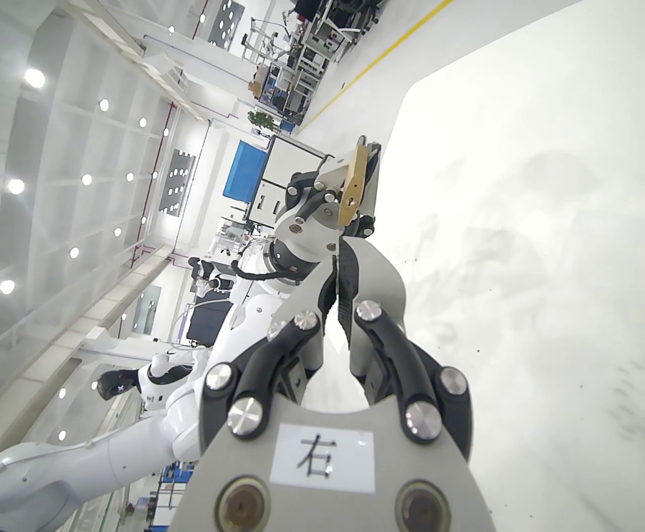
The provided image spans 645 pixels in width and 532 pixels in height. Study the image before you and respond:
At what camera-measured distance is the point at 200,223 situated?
18.884ft

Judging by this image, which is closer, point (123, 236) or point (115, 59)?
point (115, 59)

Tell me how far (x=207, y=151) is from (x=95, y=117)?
7.482 ft

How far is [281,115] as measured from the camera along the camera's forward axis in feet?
17.619

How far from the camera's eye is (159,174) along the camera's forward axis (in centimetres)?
535.9

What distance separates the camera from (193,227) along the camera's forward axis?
225.29 inches

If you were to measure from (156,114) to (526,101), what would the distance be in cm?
710.5

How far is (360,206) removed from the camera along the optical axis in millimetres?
191

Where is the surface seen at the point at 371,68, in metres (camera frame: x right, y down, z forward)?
(0.498, -2.321, 2.948)

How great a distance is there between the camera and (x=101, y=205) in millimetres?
4187

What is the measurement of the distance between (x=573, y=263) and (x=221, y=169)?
21.431ft

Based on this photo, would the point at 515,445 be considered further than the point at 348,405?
No

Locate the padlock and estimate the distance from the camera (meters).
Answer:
[352, 182], 0.159 meters

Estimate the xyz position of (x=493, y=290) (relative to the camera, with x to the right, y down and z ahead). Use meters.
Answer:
(0.171, 0.040, 0.252)

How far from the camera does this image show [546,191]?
227 mm

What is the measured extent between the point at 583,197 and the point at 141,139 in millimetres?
6753

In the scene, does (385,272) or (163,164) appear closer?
(385,272)

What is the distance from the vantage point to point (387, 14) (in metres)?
2.927
